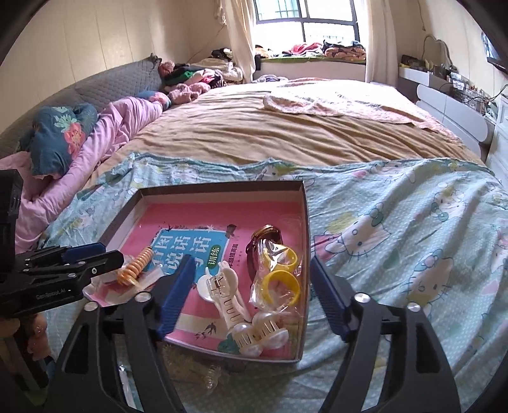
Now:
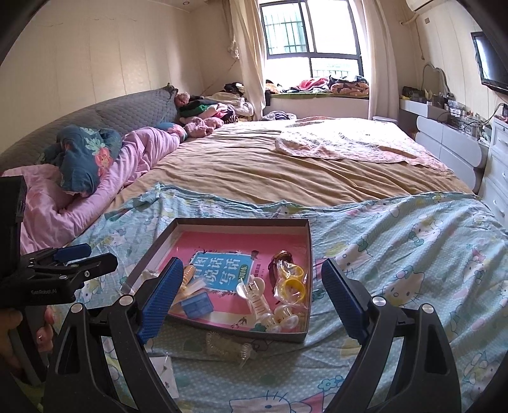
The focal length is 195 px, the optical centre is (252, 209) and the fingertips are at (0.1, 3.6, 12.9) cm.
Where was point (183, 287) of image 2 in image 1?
[133, 280]
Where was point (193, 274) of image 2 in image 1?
[150, 259]
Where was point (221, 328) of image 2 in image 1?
[179, 343]
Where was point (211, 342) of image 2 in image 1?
[169, 358]
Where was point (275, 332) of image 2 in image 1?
[252, 357]
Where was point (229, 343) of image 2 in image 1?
[191, 361]
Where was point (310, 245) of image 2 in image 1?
[306, 216]
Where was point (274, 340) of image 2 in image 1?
[254, 362]
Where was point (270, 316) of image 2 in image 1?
[244, 331]
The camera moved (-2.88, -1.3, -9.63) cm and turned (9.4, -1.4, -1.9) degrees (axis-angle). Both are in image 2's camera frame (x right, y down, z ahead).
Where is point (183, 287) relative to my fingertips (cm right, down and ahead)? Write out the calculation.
Match in image 1: (133, 280)
Lens distortion: too large to triangulate
Depth ≈ 27.5 cm
Right of the camera ≈ -10.7 cm
Down from the camera ≈ 12.3 cm
Offset = (right, down, depth) − fingertips = (-10.7, 12.3, 27.5) − (0.1, 3.6, 12.9) = (-10.8, 8.7, 14.6) cm
Would closing now pinch that exact spot? no
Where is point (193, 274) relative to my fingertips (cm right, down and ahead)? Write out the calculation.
Match in image 1: (150, 259)
Lens distortion: too large to triangulate
Depth ≈ 31.8 cm
Right of the camera ≈ -10.4 cm
Down from the camera ≈ 11.4 cm
Offset = (right, down, depth) − fingertips = (-10.4, 11.4, 31.8) − (0.1, 3.6, 12.9) = (-10.5, 7.8, 18.9) cm
Would closing now pinch that exact spot? no
